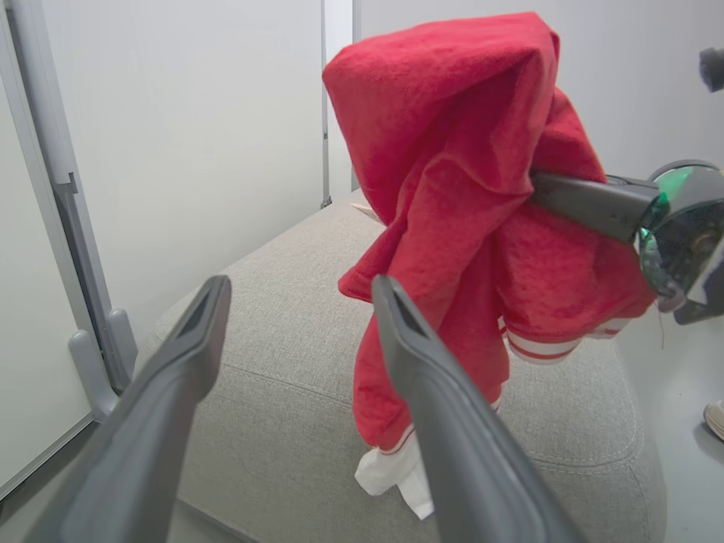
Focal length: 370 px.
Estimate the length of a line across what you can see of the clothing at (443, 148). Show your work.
True span ≈ 16.2 cm
Edges: (399, 31), (513, 334)
Span in the image = √((513 - 399)² + (334 - 31)²) = 324 px
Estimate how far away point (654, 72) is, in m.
0.830
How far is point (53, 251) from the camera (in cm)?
57.3
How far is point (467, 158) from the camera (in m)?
0.154
